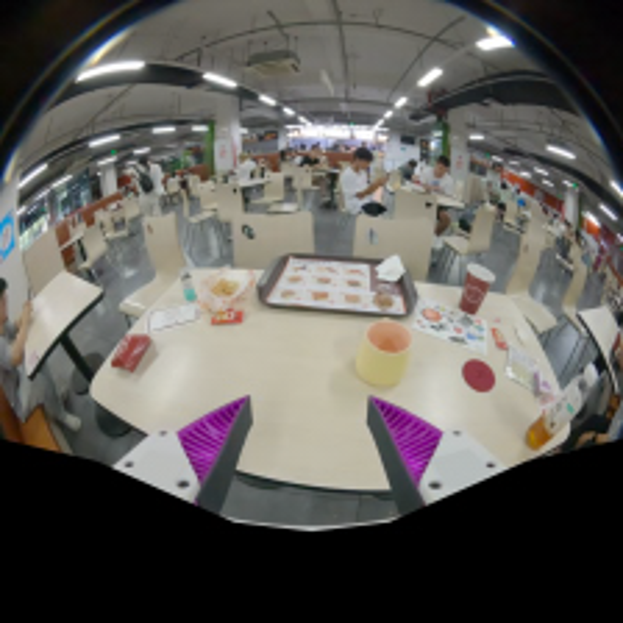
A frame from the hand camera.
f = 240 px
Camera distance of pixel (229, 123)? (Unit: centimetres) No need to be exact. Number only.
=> 499
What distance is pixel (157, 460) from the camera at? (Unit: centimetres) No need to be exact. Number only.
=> 6
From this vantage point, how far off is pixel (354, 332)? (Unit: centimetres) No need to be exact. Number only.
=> 54
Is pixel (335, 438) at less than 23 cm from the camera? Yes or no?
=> no
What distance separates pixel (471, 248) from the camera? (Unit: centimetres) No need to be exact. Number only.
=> 172
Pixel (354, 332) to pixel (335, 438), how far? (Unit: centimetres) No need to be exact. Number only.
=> 26
